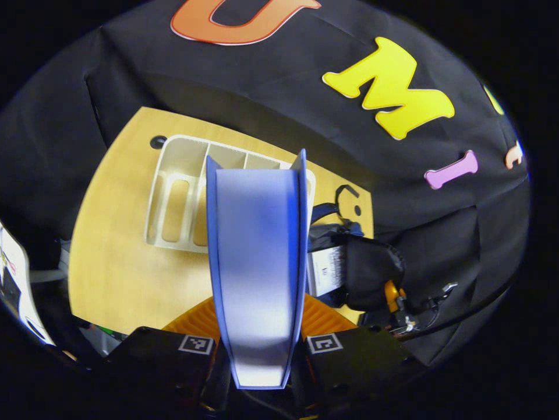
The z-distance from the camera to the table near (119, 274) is 27.9 centimeters.
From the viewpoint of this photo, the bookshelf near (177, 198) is 40.4 centimeters away.
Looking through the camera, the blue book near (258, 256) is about 8.2 centimeters away.
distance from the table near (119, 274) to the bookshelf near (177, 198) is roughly 26.3 centimeters
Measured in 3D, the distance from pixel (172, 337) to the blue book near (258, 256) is 6.5 centimeters.
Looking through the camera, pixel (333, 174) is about 76.9 centimeters away.
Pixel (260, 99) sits 39.8 centimeters from the camera.
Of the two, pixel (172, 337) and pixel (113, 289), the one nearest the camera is pixel (172, 337).
